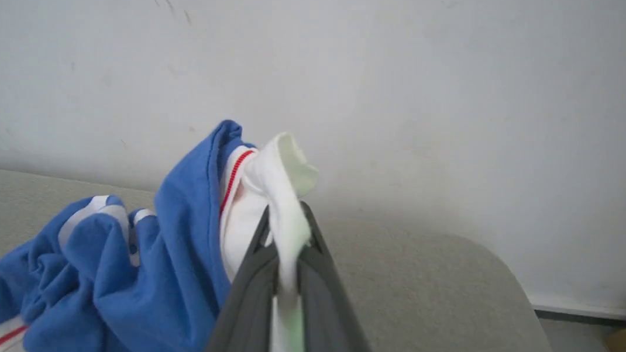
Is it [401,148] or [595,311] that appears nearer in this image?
[401,148]

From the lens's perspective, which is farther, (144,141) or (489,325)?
(144,141)

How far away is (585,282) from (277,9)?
624mm

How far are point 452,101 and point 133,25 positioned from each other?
1.180ft

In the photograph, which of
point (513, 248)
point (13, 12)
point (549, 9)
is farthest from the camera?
point (513, 248)

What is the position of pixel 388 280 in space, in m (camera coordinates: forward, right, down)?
(0.331, 0.083, 0.116)

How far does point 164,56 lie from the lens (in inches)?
12.70

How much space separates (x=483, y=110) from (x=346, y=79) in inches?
5.92

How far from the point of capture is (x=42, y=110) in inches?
15.61

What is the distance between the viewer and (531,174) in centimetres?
36.8

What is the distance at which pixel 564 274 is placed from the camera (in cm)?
48.4

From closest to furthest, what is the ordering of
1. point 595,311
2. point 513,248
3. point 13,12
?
point 13,12, point 513,248, point 595,311

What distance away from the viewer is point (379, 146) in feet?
1.215

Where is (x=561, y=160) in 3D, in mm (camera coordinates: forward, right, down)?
(349, 286, -18)

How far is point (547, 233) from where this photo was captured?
1.412ft

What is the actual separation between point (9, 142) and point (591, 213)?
90.3cm

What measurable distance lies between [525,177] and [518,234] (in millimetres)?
112

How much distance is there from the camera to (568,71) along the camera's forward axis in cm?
28.6

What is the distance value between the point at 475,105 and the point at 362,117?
118mm

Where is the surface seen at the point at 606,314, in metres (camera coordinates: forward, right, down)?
(0.554, 0.545, 0.257)

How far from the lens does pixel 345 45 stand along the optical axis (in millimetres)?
294

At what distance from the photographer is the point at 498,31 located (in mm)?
269

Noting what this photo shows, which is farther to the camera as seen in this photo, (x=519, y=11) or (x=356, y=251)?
(x=356, y=251)
